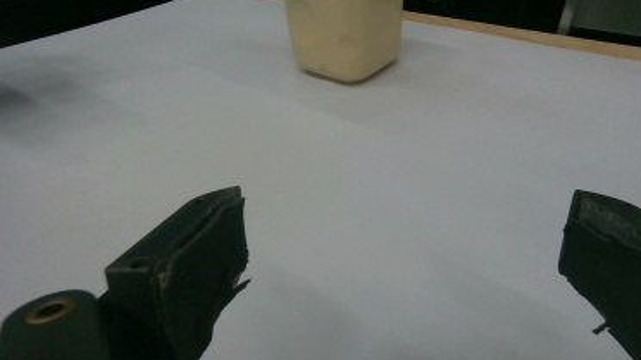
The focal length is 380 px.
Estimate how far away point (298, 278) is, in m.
0.180
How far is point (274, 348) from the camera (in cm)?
15.4
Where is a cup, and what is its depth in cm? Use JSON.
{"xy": [343, 28], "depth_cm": 29.5}
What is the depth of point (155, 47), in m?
0.428
